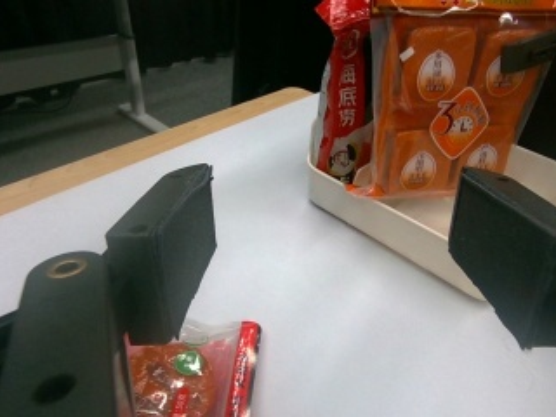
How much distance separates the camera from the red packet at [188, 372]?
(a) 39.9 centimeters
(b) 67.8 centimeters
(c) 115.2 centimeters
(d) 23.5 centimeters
(d) 23.5 centimeters
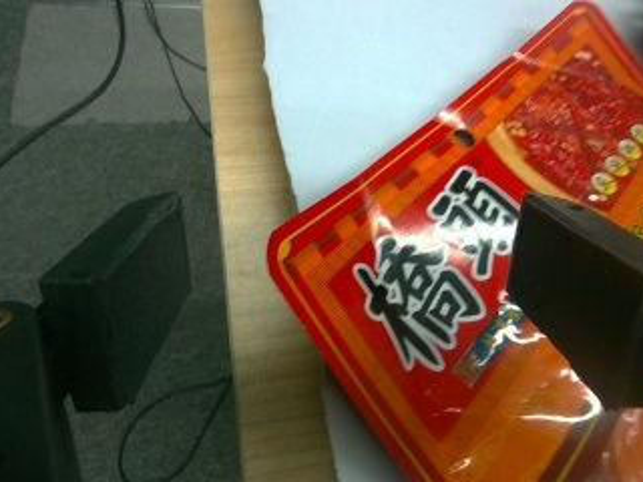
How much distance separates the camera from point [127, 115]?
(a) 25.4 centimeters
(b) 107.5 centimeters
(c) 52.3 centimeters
(b) 107.5 centimeters
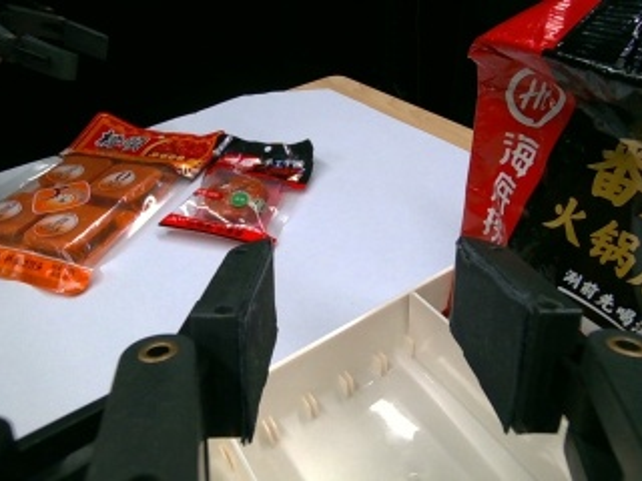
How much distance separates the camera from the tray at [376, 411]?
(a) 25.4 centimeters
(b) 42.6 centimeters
(a) 25.4 centimeters
